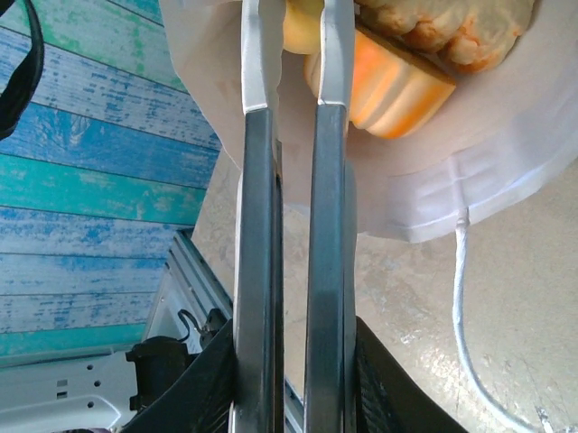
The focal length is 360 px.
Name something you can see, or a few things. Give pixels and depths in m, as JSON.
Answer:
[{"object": "fake bread", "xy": [397, 86], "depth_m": 0.176}]

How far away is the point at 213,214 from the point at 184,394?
535mm

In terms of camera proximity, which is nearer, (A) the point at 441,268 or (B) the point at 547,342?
(B) the point at 547,342

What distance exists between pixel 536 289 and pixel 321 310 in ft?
0.72

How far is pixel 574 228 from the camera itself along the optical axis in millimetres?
218

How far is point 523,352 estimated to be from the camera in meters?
0.23

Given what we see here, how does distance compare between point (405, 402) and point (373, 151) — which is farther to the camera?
point (373, 151)

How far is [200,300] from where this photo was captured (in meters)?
0.58

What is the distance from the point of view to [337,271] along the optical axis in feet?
0.26

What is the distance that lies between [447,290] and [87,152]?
0.53m

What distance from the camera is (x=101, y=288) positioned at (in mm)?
661

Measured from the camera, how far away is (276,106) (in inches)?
3.62

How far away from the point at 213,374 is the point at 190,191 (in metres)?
0.63

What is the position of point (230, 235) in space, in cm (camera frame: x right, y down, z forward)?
(-8.8, 3.2, 53.4)

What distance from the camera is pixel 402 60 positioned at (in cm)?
16.9

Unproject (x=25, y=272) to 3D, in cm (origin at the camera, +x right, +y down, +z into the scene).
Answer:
(-43.1, 9.6, 57.3)

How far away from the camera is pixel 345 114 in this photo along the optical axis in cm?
8.9

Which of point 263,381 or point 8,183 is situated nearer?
point 263,381
